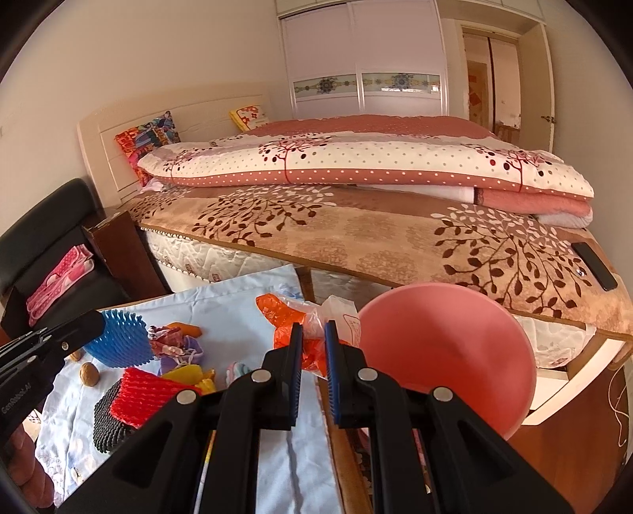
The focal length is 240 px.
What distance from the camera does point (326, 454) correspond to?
17.2 cm

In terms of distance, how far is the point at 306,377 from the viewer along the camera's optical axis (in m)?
0.242

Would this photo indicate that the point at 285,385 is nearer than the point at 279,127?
Yes

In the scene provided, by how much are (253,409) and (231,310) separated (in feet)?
0.961

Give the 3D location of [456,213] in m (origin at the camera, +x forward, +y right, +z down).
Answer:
(0.451, 0.304, -0.119)

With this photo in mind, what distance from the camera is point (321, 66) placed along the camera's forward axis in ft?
6.524

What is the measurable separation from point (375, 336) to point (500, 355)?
175 mm

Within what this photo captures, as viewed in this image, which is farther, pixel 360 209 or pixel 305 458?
pixel 360 209

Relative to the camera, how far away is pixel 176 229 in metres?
0.644

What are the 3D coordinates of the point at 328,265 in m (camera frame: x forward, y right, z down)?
(0.440, 0.025, -0.006)

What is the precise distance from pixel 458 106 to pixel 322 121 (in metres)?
1.648

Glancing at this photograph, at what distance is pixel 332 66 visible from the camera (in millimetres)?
1950

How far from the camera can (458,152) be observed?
0.429 meters

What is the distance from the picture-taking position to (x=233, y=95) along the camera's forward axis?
160.6cm

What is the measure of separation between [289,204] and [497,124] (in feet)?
10.926

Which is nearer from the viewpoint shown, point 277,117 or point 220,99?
point 220,99

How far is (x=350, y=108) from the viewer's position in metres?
2.189
